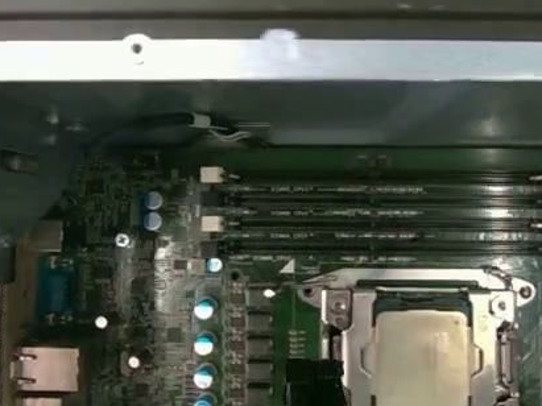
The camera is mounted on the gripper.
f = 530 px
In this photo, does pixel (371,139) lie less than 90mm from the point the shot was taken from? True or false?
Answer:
false
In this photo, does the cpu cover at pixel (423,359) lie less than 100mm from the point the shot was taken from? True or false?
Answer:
false
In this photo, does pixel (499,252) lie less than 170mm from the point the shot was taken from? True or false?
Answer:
false
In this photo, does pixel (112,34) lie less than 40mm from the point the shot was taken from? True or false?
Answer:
false
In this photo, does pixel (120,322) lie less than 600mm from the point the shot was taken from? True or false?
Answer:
true
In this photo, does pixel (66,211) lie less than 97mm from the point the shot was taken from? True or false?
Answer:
false
